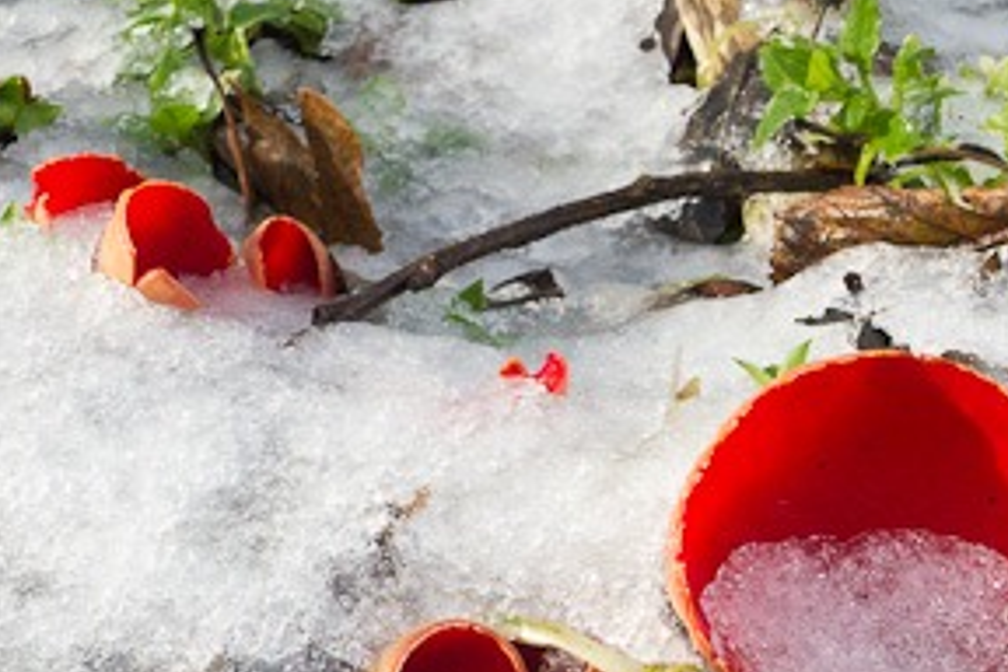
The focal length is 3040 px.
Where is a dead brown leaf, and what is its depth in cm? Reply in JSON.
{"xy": [981, 211], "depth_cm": 35.9}
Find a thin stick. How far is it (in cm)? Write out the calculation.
Location: (572, 218)
Edges: (320, 302), (845, 169)
Size in the image = sqrt((845 - 320)^2 + (302 - 169)^2) = 542 px
Physical size: about 6.5 cm
Depth = focal length * physical size / size in the image = 3040 * 6.5 / 542 = 36.5 cm
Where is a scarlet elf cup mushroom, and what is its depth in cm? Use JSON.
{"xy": [894, 488], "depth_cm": 29.9}
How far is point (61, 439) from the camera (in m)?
0.327
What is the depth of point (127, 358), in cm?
34.0
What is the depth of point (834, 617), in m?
0.297
